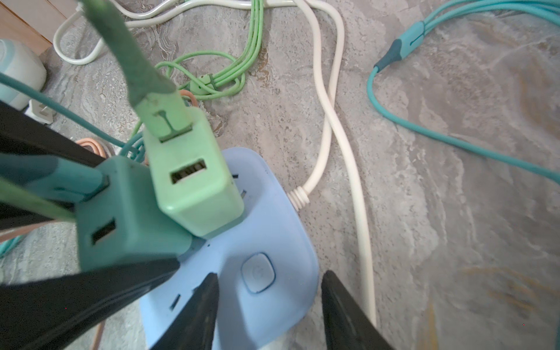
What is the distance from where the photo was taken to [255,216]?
10.3cm

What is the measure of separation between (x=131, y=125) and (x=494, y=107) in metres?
0.290

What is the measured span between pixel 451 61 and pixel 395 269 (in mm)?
141

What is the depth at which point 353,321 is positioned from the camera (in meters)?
0.064

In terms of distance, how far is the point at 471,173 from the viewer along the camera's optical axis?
115 mm

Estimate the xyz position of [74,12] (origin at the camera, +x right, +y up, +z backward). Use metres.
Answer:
(-0.336, 0.260, -0.343)

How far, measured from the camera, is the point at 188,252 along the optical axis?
107 millimetres

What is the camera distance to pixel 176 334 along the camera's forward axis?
61 mm

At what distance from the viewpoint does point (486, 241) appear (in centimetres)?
10.4

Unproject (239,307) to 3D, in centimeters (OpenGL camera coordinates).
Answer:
(-1.2, -6.0, -9.2)

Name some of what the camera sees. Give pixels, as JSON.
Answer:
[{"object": "teal cable", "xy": [424, 130]}, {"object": "green cable", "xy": [133, 54]}]

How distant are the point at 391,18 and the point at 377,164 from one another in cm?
12.5

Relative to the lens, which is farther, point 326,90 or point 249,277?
point 326,90

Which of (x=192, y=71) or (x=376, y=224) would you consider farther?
(x=192, y=71)

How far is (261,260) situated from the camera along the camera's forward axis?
9.6 cm

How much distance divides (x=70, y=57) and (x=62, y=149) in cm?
30.8

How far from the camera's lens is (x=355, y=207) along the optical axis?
0.400 ft

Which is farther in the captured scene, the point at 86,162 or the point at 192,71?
the point at 192,71
